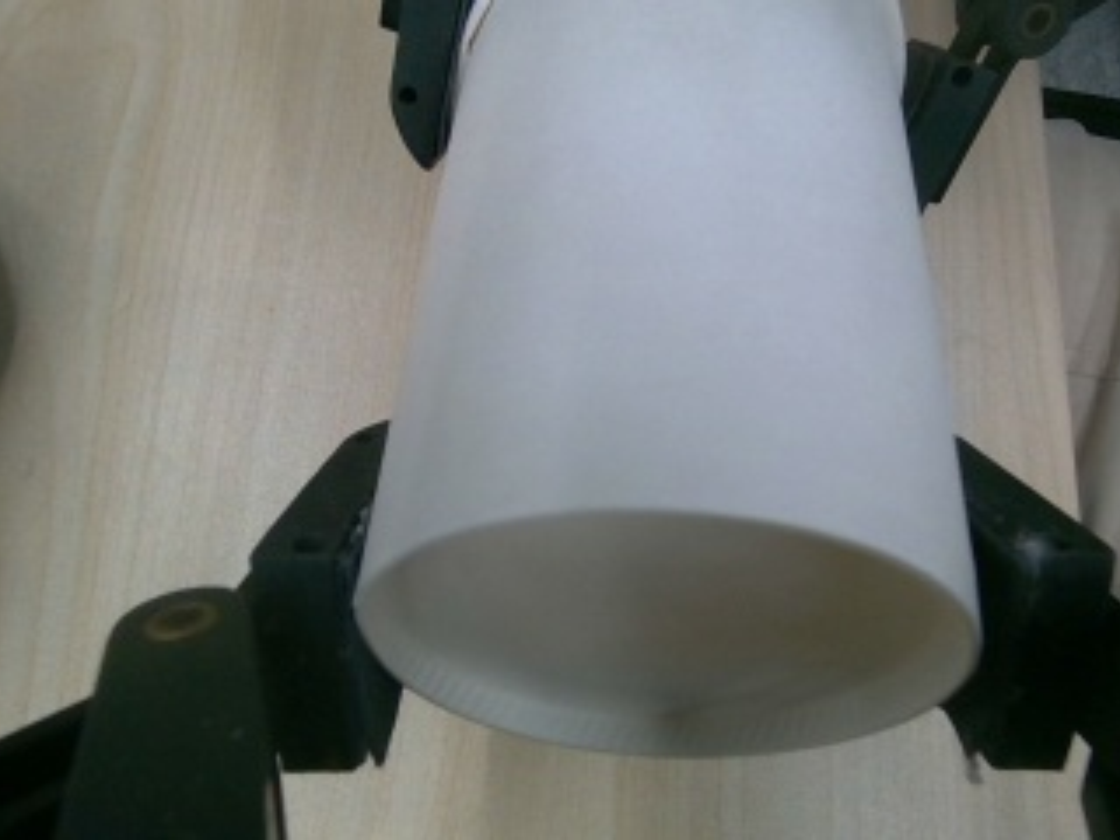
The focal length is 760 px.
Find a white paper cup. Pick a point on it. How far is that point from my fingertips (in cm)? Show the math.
Where the fingertips would meet: pixel (639, 471), depth ~ 11.4 cm
White paper cup: pixel (638, 243), depth ~ 6.5 cm
Forward = object depth - fingertip depth = 6.5 - 11.4 = -4.9 cm
Right of the fingertips ~ -0.4 cm
Down from the fingertips ~ -2.3 cm
Straight-line distance = sqrt(forward**2 + right**2 + down**2) = sqrt((-4.9)**2 + (-0.4)**2 + (-2.3)**2) = 5.4 cm
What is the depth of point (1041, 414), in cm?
18.5
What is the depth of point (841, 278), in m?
0.067
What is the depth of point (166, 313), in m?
0.164
